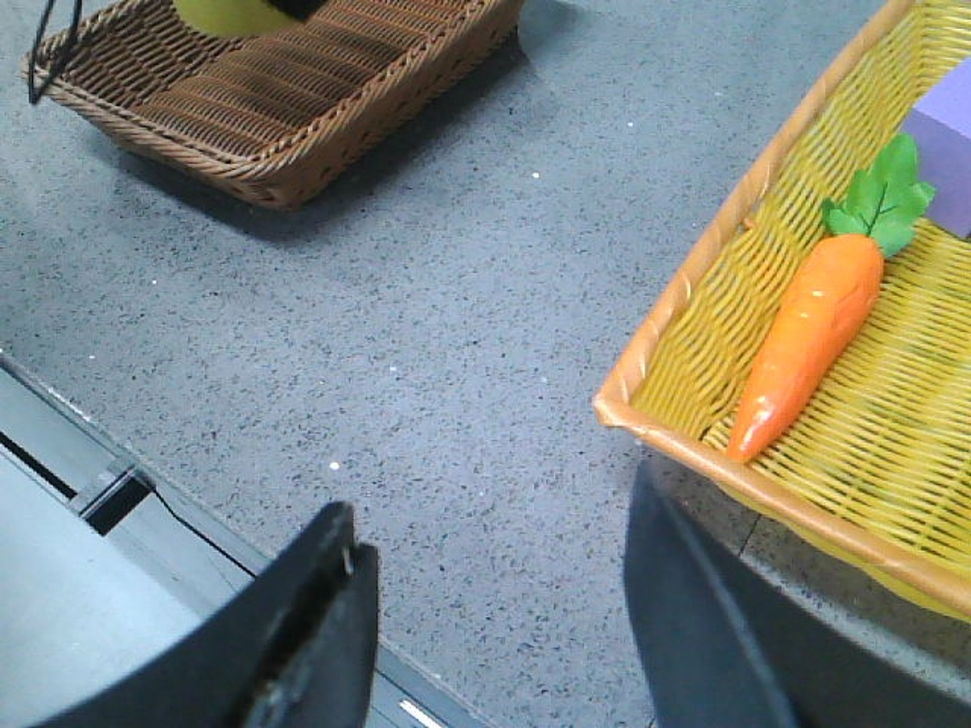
> How close are the fingertips to the yellow basket @ (868,476), distance-wise? Measure in metres.
It's 0.272 m.
> How far is the toy carrot from where the fingertips are? Measure in metres.
Something like 0.292 m.
> From the wrist camera view, is the purple box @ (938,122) on the gripper's left side?
no
> How far forward, along the gripper's axis, is the purple box from the tips of the jaws? Measure in metres.
0.298 m forward.
> Where is the purple box vertically relative to where my hand is pointing, in the wrist camera image? Measure in metres.
Estimate: 0.044 m up.
